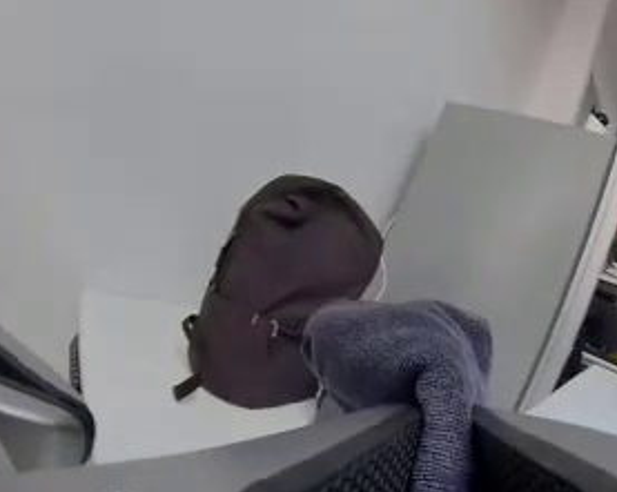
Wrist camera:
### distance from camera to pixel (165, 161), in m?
0.683 m

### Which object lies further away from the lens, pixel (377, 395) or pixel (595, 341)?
Pixel (595, 341)

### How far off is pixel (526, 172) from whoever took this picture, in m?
0.655 m

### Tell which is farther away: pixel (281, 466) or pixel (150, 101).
Pixel (150, 101)

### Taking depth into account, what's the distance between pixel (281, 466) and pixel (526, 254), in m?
0.740 m

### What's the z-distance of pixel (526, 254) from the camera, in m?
0.633 m

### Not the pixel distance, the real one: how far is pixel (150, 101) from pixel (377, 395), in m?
0.694 m

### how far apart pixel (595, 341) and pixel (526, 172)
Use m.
2.343 m

